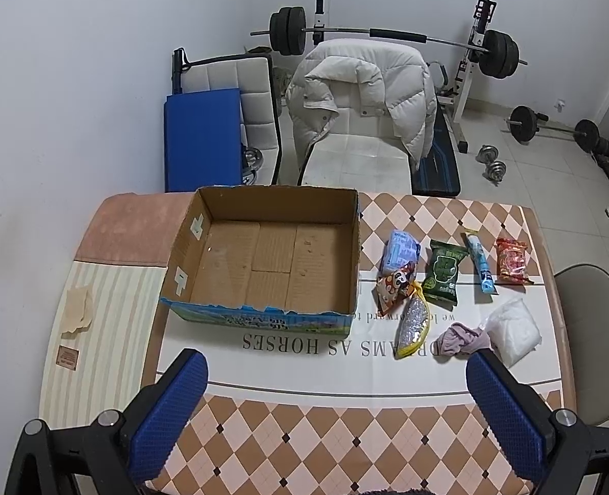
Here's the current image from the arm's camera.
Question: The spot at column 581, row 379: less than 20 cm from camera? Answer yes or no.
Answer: no

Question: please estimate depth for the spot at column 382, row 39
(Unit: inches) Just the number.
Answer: 65.2

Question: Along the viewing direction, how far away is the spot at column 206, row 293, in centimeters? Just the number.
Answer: 61.1

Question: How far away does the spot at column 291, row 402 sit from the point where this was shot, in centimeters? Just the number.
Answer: 49.6

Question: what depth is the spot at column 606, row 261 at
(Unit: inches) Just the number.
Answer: 51.2

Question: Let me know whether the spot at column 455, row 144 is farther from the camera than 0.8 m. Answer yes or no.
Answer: yes

